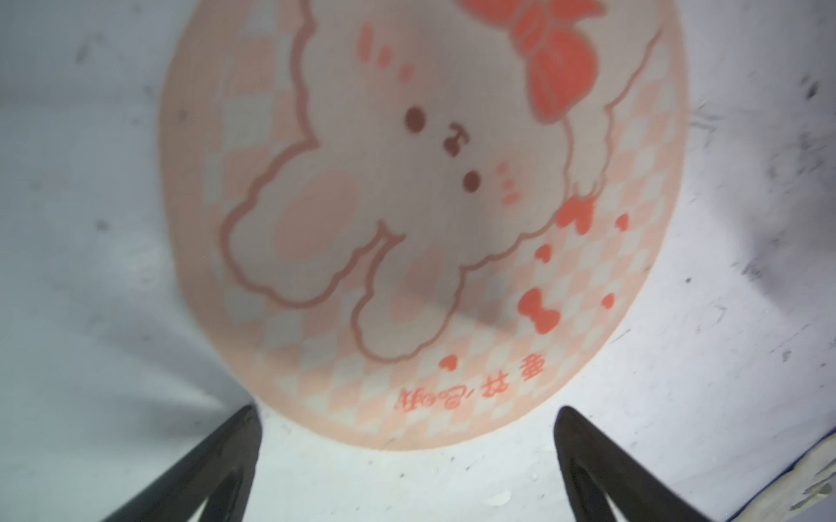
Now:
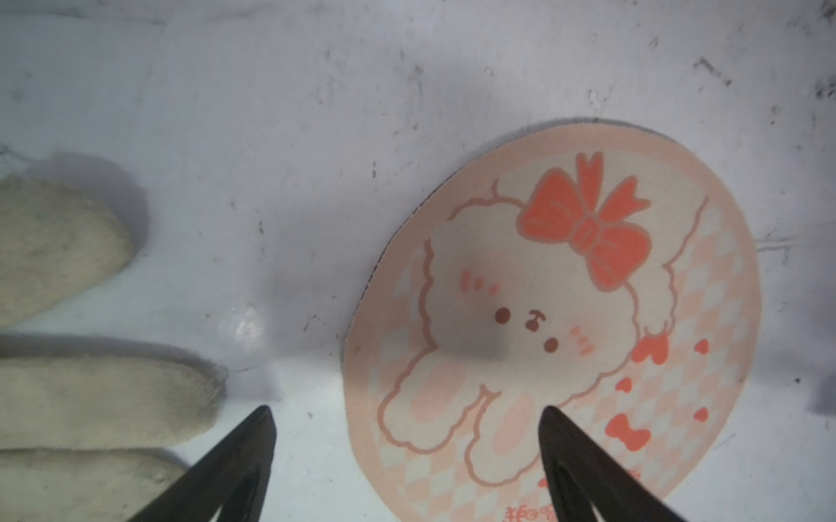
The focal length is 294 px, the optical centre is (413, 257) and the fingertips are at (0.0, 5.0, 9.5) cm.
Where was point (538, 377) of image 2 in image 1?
[452, 224]
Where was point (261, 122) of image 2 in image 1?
out of view
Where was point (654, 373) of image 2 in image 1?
[575, 244]
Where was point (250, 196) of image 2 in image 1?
out of view
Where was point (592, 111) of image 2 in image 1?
out of view
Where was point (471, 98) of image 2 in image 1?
out of view
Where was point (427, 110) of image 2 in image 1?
out of view
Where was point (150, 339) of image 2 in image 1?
out of view
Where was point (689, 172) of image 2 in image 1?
out of view
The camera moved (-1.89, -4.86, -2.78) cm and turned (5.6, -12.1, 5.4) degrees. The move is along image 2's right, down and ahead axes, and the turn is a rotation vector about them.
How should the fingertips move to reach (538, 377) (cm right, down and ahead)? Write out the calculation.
Match in image 1: (452, 224)
Lens distortion: small
Without the rotation = (452, 224) rotated by (-5.6, 12.1, -5.4) degrees = (515, 245)
Disparity in y = 245 − 377 = -132 px
Pixels from centre = 245 − 257 = -12 px
Depth = (focal length × move down − pixels from centre × move ahead) ÷ disparity = (294 × (-4.86) − (-12) × (-2.78)) ÷ (-132) = (-1428.84 − 33.36) ÷ (-132) = -1462.2 ÷ (-132) = 11.1 cm
Right of the camera ≈ 4.8 cm
Down from the camera ≈ 4.3 cm
Offset = (right, down, depth) − fingertips = (4.8, 4.3, 11.1) − (0.0, 5.0, 9.5) = (4.8, -0.7, 1.6) cm
Would closing now pinch that exact spot? no
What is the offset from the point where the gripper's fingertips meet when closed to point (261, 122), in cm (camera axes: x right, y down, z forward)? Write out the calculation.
Match in image 1: out of view, so can't triangulate
Depth ≈ 8.5 cm
Right of the camera ≈ -4.4 cm
Down from the camera ≈ -3.7 cm
Offset = (right, down, depth) − fingertips = (-4.4, -3.7, 8.5) − (0.0, 5.0, 9.5) = (-4.4, -8.7, -1.0) cm
Would closing now pinch that exact spot? no
